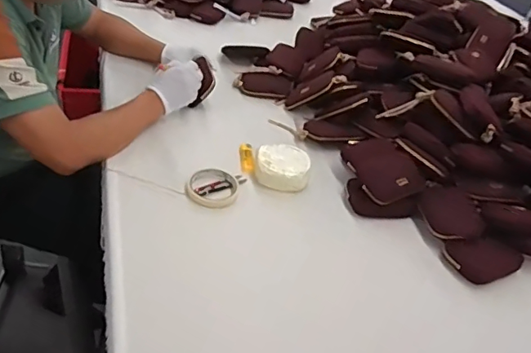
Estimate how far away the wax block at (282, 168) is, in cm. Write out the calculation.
Edges: (254, 167), (310, 167)
Real span ≈ 10.3 cm
Apparent span = 310 - 254 = 56 px
Focal length ≈ 500 px
Depth = focal length · real span / apparent span = 500 · 10.3 / 56 = 92.0 cm
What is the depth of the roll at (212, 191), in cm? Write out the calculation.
Edges: (185, 187), (239, 187)
Real span ≈ 9.4 cm
Apparent span = 239 - 185 = 54 px
Depth = focal length · real span / apparent span = 500 · 9.4 / 54 = 87.0 cm
